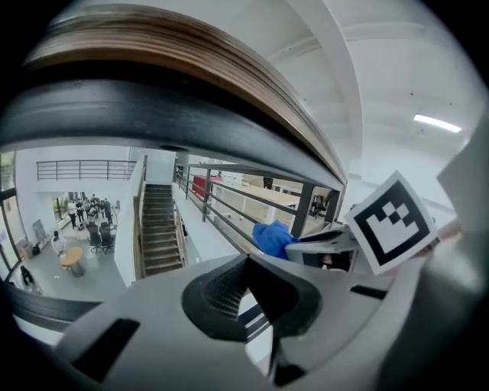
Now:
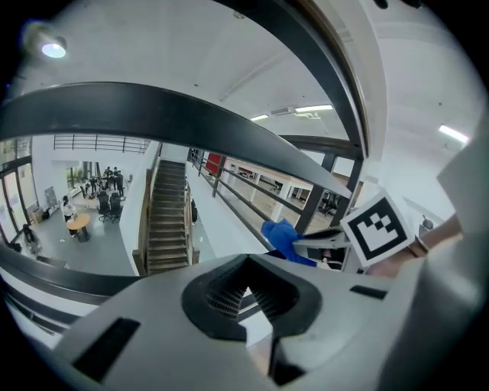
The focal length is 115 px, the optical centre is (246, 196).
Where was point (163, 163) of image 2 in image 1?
[149, 188]
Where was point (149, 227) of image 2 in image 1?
[143, 256]
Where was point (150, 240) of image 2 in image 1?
[146, 268]
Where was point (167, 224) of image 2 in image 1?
[161, 250]
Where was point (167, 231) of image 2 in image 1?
[162, 257]
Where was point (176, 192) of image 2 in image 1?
[165, 216]
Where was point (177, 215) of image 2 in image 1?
[170, 240]
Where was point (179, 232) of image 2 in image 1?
[174, 257]
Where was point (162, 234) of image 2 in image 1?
[157, 261]
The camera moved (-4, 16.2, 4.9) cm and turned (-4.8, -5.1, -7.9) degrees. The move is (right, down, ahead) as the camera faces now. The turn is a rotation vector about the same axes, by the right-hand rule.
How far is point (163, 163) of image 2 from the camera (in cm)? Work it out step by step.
Match in image 1: (149, 188)
Lens distortion: too large to triangulate
Estimated depth: about 440.7 cm
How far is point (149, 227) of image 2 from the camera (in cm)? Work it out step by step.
Match in image 1: (143, 256)
Lens distortion: too large to triangulate
Estimated depth: about 293.9 cm
